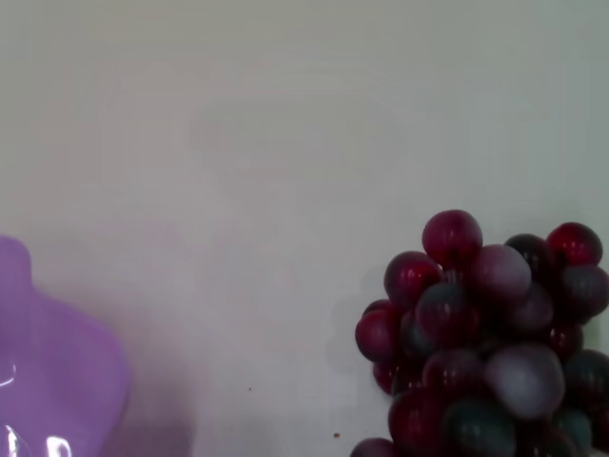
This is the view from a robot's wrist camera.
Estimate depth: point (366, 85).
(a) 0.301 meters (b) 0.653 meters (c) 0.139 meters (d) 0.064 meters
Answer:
a
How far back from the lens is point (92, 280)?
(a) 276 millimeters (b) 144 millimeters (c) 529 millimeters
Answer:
a
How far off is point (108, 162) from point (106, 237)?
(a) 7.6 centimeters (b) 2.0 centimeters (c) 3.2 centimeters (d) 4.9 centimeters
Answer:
d
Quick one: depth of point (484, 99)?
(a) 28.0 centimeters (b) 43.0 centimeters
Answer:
a
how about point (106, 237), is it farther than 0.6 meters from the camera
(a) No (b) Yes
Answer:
a
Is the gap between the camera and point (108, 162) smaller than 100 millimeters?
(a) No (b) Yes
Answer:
a
